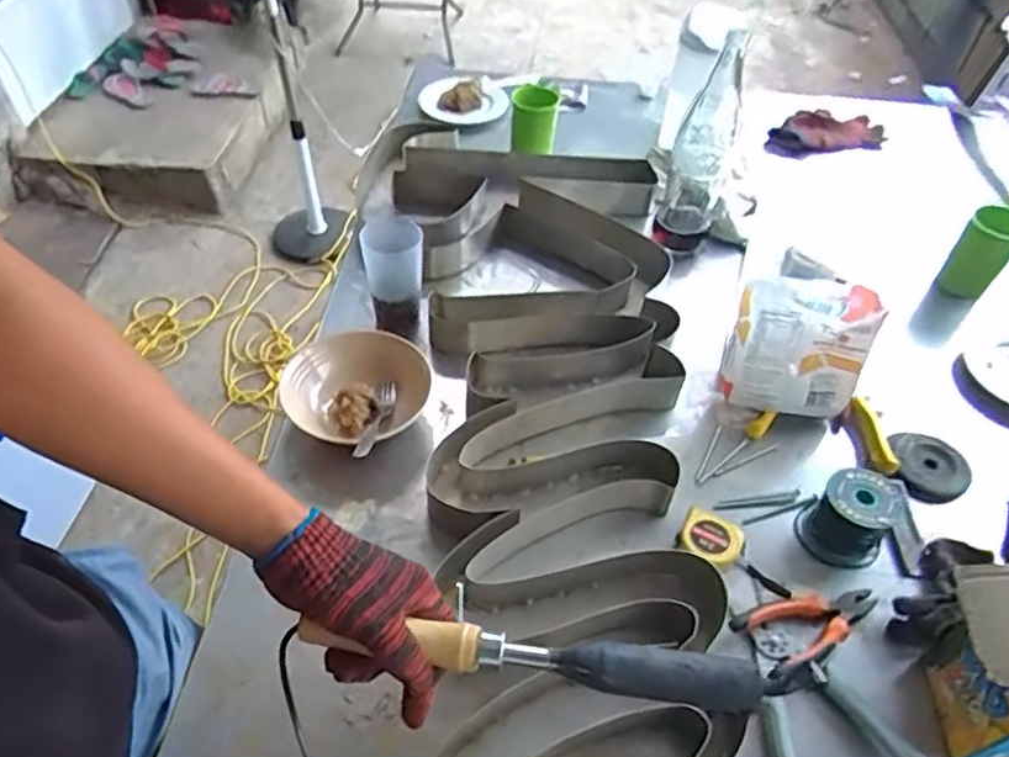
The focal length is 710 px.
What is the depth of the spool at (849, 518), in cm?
72.0
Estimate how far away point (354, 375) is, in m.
0.791
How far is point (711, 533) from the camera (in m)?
0.711
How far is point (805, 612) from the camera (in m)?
0.661
